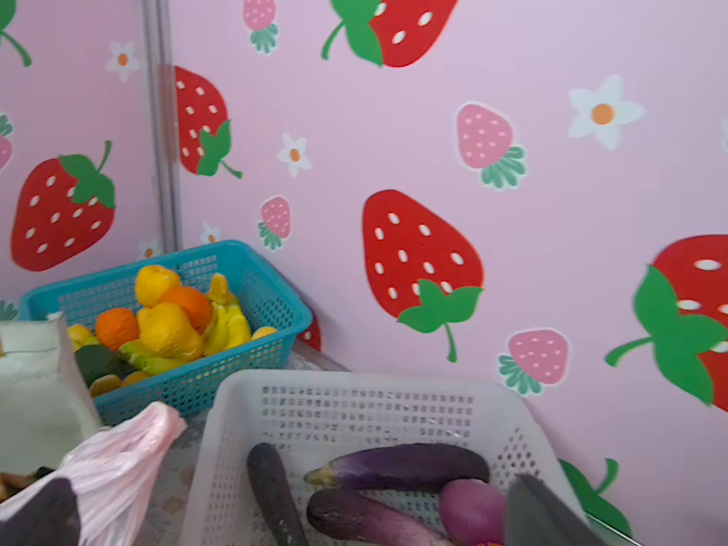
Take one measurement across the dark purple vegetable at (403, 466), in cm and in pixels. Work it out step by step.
Actual size ≈ 17.8 cm
Endpoints: (328, 463), (488, 470)
Apparent size = √((488 − 328)² + (470 − 463)²) = 160 px
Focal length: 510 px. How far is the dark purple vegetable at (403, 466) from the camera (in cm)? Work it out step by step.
Distance = focal length × actual size ÷ apparent size = 510 × 17.8 ÷ 160 = 56.7 cm
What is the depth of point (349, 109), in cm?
65.7
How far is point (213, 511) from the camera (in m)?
0.468
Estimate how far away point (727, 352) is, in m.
0.462
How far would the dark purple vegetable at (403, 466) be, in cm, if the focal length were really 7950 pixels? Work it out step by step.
Distance = focal length × actual size ÷ apparent size = 7950 × 17.8 ÷ 160 = 884.4 cm
